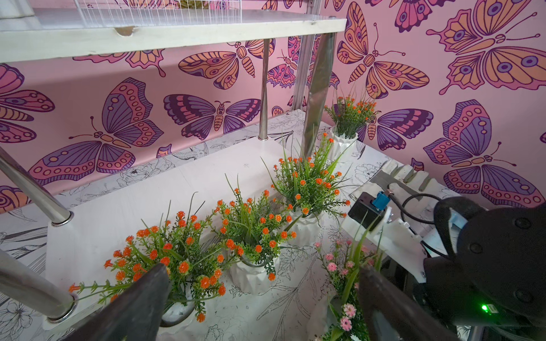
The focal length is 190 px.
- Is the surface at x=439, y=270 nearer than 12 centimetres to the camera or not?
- No
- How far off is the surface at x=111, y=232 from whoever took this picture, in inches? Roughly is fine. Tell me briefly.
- The surface at x=111, y=232 has a depth from the camera of 13 inches.
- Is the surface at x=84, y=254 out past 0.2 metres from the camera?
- Yes
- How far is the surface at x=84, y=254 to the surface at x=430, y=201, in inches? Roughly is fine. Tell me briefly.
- From the surface at x=84, y=254 to the surface at x=430, y=201 it is 29 inches.
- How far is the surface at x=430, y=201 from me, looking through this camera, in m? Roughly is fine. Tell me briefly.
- The z-distance from the camera to the surface at x=430, y=201 is 0.49 metres.
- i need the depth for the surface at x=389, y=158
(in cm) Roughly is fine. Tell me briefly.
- The range from the camera to the surface at x=389, y=158 is 63 centimetres.
